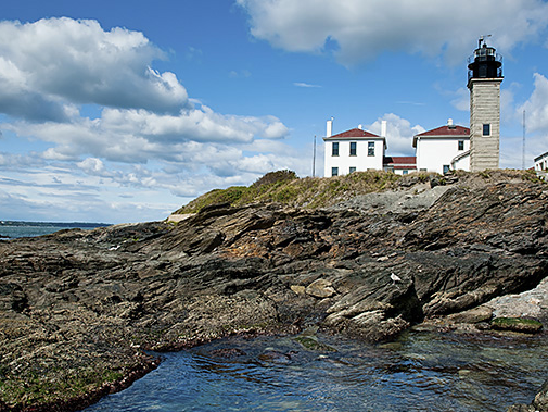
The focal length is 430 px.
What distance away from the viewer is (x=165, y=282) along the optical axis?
58.0 feet

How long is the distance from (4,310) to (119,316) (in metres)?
3.55

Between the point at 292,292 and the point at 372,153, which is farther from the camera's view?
the point at 372,153

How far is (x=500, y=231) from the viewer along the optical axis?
21.6 meters

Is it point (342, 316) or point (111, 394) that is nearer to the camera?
point (111, 394)

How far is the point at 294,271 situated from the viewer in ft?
66.5

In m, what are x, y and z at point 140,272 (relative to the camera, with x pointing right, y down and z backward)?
(-6.02, 2.99, -19.18)

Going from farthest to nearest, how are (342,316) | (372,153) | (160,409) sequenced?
(372,153), (342,316), (160,409)

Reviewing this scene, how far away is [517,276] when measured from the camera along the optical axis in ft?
58.7

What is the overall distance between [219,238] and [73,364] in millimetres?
14594

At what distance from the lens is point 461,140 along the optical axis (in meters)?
52.8

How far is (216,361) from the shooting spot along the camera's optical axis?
11512 millimetres

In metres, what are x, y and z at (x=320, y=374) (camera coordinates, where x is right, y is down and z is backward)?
(1.16, 4.20, -10.68)

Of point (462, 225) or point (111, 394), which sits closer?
point (111, 394)

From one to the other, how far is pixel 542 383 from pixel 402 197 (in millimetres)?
25267

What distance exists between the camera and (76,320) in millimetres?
13468

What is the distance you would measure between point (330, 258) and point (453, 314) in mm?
7830

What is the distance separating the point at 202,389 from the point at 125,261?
529 inches

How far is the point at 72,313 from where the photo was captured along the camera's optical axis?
14026mm

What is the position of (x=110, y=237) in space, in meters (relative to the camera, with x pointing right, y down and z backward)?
(-12.22, 2.35, -31.66)

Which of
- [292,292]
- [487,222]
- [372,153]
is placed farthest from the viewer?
[372,153]

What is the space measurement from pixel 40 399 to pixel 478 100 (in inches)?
1803

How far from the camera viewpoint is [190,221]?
27496mm
